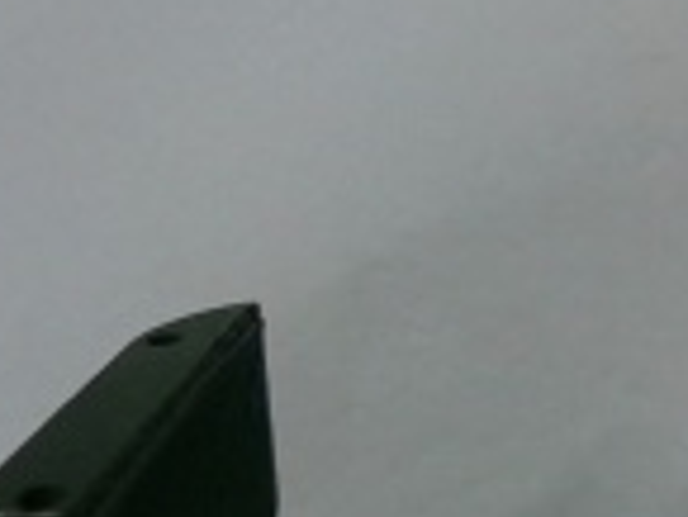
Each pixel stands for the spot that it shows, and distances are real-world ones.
point (320, 452) ↔ point (529, 101) distance: 61 millimeters
larger camera distance point (604, 405) or point (130, 182): Point (130, 182)
depth of point (362, 381): 143 millimeters
